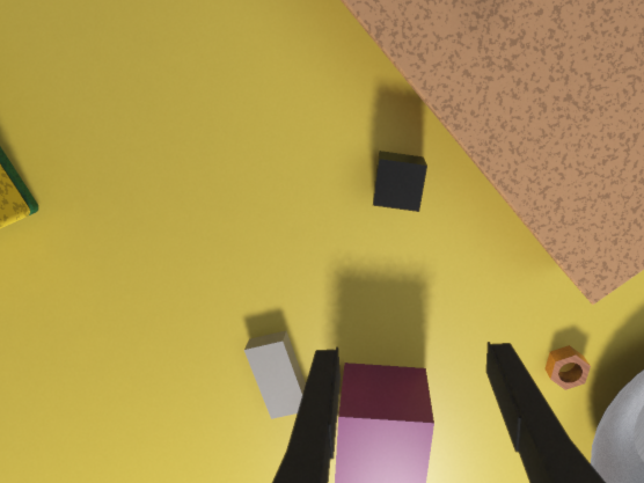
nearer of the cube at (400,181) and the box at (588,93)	The box.
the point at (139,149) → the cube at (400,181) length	127 millimeters.
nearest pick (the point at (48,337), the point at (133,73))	The point at (133,73).
